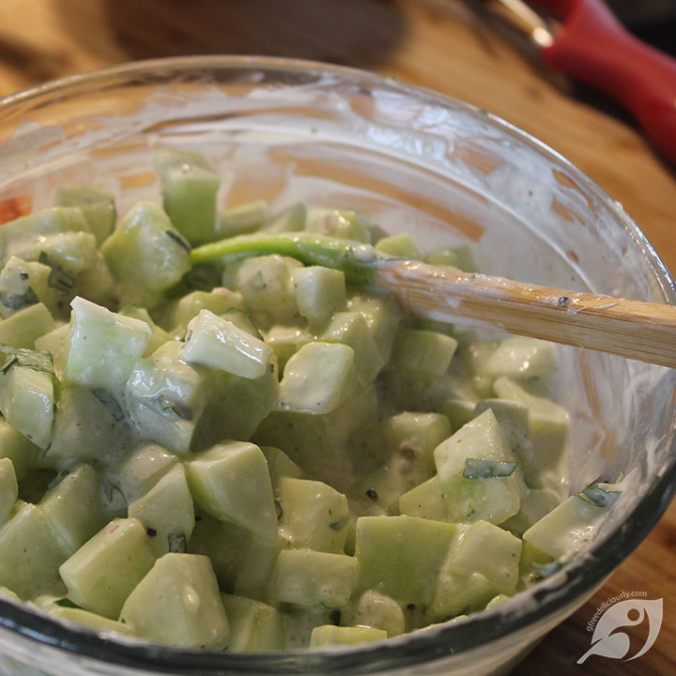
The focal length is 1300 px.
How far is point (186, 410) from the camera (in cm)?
23.7
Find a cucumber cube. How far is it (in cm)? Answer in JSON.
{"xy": [480, 472], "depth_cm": 24.4}
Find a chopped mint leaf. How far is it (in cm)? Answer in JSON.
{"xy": [487, 468], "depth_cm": 24.5}
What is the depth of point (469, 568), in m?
0.233
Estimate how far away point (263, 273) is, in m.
0.271
